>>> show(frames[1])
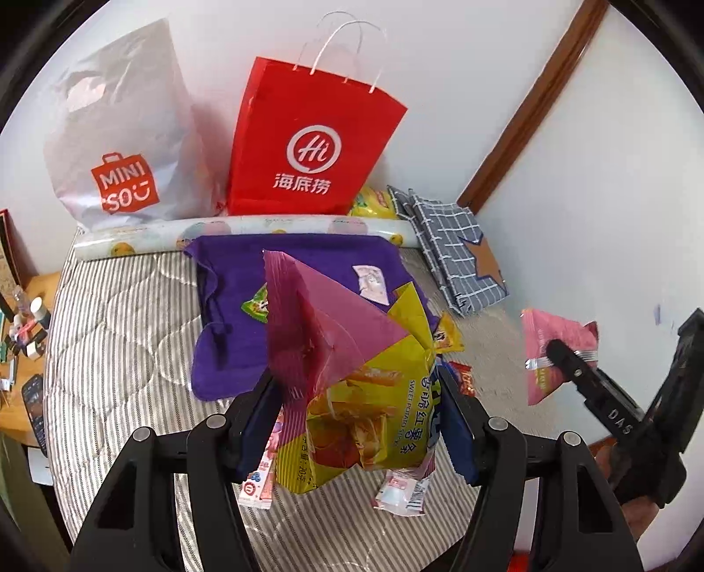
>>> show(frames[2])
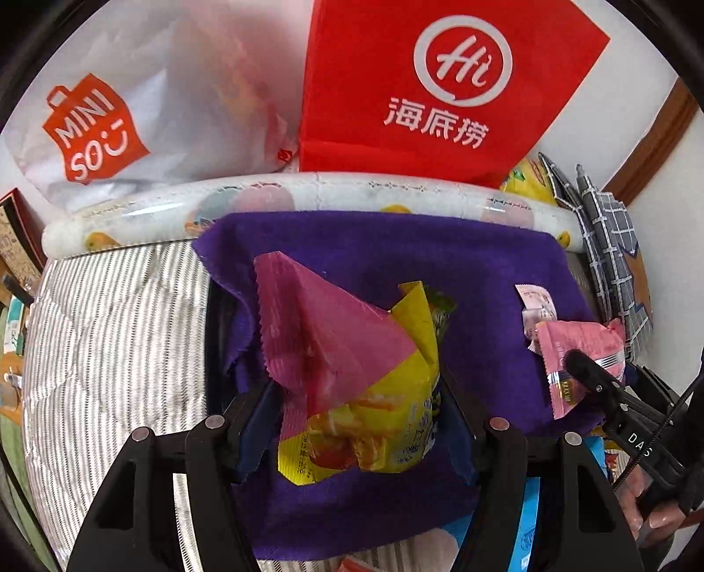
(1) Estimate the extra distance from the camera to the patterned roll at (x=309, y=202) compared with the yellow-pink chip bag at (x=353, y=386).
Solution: 9.0cm
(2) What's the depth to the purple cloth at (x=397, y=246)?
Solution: 20.9cm
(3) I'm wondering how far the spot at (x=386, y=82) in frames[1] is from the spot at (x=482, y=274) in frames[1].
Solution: 49.2cm
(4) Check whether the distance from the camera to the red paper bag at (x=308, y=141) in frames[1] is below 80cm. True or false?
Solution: True
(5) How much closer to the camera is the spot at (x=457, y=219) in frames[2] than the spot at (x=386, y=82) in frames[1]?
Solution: 19.1cm
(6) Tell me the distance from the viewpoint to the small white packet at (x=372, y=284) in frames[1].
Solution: 43.2cm
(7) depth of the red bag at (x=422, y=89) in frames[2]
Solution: 15.8cm
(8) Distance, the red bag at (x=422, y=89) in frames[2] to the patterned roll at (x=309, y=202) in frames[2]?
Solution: 12.8cm
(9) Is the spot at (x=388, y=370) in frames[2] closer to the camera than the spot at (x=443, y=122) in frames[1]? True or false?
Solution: True
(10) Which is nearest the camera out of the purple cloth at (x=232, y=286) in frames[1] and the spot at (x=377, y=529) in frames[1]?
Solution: The spot at (x=377, y=529) in frames[1]
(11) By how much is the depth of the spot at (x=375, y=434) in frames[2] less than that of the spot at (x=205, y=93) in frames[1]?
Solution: 20.5cm
